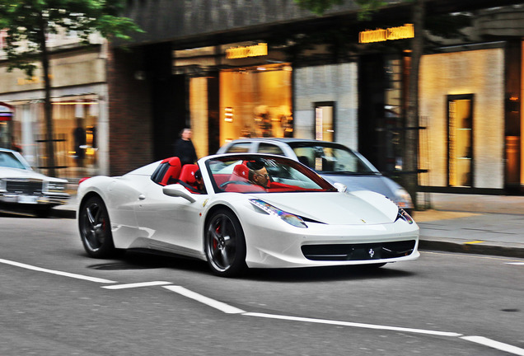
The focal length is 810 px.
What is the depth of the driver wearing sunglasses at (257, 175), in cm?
812.5
